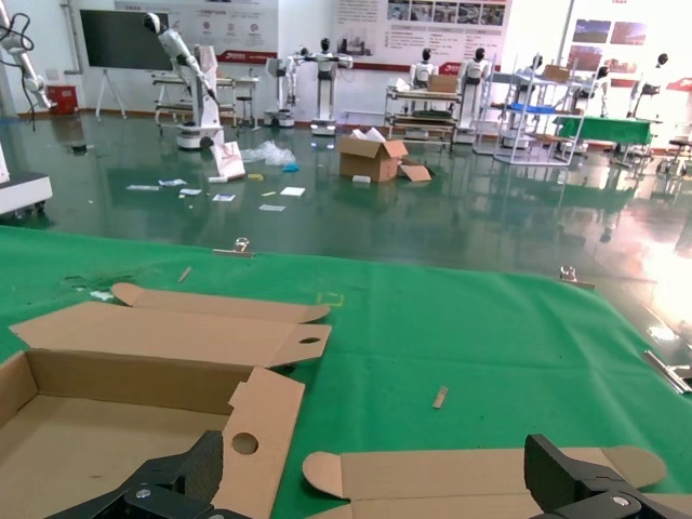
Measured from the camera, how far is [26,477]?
1.095ft

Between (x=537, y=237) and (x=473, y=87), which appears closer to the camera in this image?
(x=537, y=237)

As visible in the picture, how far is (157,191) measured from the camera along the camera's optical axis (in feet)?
11.22

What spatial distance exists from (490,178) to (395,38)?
239.9 cm

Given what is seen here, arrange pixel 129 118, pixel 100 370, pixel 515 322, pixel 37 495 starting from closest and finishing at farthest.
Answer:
pixel 37 495, pixel 100 370, pixel 515 322, pixel 129 118

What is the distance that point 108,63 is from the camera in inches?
212.39

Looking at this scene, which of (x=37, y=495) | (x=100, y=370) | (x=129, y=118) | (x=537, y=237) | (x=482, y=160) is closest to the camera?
(x=37, y=495)

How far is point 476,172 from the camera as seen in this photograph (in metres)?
4.47

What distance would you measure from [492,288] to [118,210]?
3026 millimetres

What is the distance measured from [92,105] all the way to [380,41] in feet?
13.06

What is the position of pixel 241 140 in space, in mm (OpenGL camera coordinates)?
(-1288, 1478, -5109)

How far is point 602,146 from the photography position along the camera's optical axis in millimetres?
5680

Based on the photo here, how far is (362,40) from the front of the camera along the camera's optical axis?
5.34 metres

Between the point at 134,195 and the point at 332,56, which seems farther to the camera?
the point at 332,56

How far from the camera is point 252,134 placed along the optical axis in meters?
5.37

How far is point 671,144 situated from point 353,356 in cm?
597.4

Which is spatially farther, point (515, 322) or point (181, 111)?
point (181, 111)

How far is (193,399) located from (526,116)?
17.363ft

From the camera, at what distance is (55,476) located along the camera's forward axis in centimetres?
33.5

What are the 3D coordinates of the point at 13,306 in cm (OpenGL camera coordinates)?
(-44.2, -5.8, -55.3)

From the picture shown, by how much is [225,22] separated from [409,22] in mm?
2302

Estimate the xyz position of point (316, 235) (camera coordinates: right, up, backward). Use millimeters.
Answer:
(-215, 183, -2854)

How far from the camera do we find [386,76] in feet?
17.93
